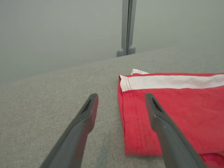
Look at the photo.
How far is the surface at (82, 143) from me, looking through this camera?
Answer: 7.1 cm.
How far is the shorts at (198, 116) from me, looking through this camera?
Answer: 14.7 cm.
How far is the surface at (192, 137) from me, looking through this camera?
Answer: 12.7 cm.
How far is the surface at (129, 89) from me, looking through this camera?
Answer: 20.2 cm.
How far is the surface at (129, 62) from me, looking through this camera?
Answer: 30.0 cm.
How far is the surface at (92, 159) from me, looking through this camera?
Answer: 13.9 cm.
